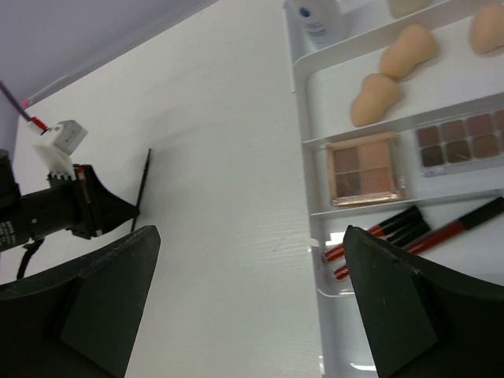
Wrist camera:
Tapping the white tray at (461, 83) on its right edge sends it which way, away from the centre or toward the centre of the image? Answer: Toward the centre.
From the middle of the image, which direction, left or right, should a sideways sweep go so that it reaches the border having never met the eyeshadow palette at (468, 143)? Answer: Left.
